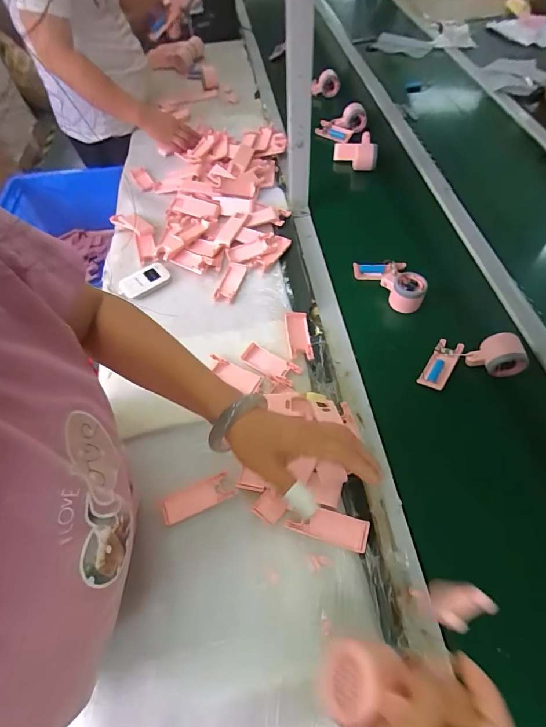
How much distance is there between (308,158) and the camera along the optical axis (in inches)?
30.65

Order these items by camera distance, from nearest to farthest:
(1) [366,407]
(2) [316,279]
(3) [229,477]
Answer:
(3) [229,477] → (1) [366,407] → (2) [316,279]

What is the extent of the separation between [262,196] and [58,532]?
808mm

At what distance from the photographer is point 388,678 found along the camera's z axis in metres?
0.275

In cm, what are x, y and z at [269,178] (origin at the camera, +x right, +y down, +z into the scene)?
(-0.9, -44.9, 90.6)

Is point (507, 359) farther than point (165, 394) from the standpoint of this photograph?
Yes

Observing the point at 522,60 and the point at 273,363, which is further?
the point at 522,60

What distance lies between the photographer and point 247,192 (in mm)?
868

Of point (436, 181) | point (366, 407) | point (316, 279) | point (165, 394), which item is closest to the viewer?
point (165, 394)

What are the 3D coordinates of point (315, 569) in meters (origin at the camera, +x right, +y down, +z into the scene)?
(0.052, 0.259, 0.462)

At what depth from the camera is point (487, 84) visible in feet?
3.719

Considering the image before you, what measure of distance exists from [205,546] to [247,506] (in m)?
0.074

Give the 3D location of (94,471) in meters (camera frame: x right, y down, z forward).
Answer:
(-0.146, 0.089, 0.301)

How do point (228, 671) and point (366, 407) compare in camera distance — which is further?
point (366, 407)

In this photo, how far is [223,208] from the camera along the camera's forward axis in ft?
2.761

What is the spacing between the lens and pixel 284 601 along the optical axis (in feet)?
1.477

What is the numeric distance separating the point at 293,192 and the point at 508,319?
1.734 ft

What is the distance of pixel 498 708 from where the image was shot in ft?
0.815

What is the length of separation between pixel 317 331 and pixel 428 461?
1.129 feet

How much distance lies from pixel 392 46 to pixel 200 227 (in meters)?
1.072

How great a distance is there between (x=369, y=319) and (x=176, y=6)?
995mm

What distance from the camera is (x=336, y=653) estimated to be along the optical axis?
304mm

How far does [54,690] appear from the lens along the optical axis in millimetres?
217
